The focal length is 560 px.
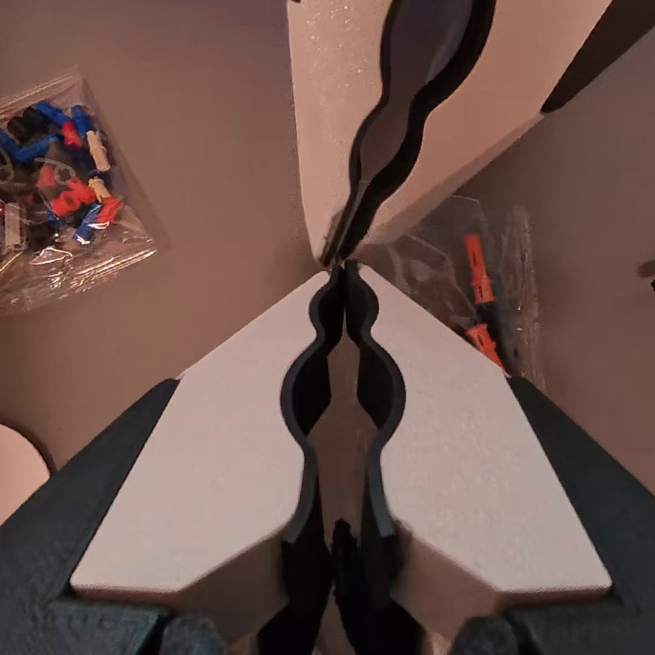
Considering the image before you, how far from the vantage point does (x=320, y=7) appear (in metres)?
0.115

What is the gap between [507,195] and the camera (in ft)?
0.691

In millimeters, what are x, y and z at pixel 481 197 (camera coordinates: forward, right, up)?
(211, 59, 49)

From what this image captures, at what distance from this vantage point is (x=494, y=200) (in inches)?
8.28

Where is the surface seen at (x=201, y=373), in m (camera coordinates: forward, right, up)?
(0.097, -0.021, -0.008)

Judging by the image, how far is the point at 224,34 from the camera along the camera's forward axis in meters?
0.226

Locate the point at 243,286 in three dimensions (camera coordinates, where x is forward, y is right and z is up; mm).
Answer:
(207, -30, 15)

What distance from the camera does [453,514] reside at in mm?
71

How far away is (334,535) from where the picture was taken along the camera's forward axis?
0.624ft

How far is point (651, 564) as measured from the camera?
0.065 meters

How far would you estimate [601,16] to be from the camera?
0.362ft

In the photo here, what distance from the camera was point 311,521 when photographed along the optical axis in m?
0.073
